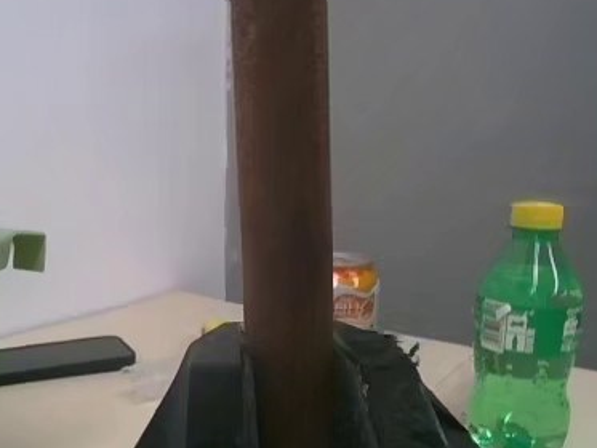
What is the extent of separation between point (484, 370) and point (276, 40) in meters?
0.36

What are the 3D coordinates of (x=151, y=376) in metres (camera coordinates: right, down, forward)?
(-0.120, 0.126, 0.503)

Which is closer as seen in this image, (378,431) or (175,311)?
(378,431)

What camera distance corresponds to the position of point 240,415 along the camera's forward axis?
0.07m

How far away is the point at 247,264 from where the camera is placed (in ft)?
0.27

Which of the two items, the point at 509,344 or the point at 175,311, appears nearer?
the point at 509,344

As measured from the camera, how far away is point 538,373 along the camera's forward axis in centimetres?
38.6

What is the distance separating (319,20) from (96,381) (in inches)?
18.54

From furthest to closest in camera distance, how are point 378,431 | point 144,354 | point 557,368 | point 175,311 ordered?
point 175,311 → point 144,354 → point 557,368 → point 378,431

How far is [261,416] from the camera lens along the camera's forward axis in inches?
3.23

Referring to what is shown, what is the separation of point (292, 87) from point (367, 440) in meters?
0.04

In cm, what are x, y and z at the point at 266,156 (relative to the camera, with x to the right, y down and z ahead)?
(-0.4, -0.8, 8.0)

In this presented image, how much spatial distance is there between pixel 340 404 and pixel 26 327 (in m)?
0.63

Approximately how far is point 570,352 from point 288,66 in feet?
1.20

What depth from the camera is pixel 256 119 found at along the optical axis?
8.0 centimetres

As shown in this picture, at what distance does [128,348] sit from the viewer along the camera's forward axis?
552 millimetres

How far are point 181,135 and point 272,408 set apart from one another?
76.6 cm

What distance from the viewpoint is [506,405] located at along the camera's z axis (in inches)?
15.59

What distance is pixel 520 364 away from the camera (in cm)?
38.7

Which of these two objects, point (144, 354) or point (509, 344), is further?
point (144, 354)

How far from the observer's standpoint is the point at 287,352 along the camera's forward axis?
0.08m

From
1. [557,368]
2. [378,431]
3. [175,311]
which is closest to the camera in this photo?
[378,431]

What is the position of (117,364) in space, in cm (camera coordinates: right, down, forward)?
(-15.5, 12.0, 52.3)
